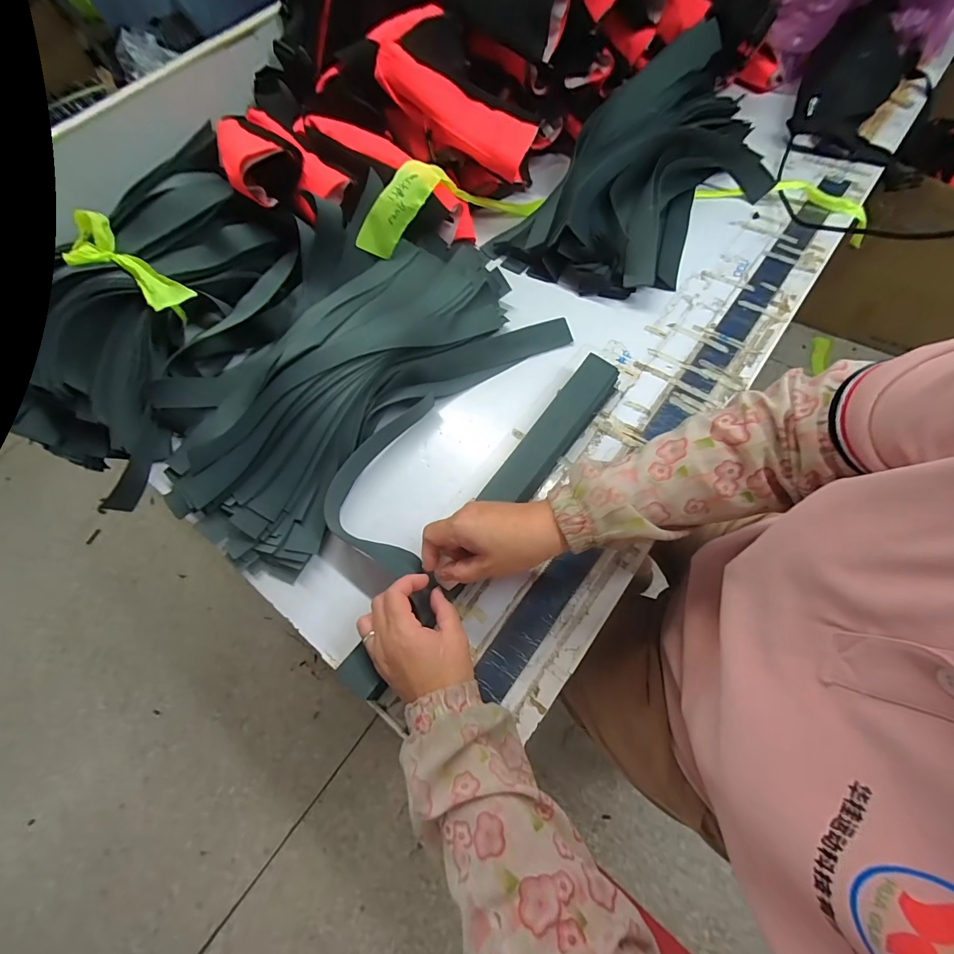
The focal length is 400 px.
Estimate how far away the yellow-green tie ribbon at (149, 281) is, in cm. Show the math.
Endpoints: (76, 233), (196, 296)
True size ≈ 16.7 cm
Size in the image = √((196 - 76)² + (296 - 233)²) = 136 px
Distance from the camera = focal length · true size / size in the image = 400 · 16.7 / 136 = 49.1 cm
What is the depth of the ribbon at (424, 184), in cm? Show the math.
Endpoints: (362, 251), (539, 198)
True size ≈ 28.0 cm
Size in the image = √((539 - 362)² + (251 - 198)²) = 185 px
Distance from the camera = focal length · true size / size in the image = 400 · 28.0 / 185 = 60.5 cm
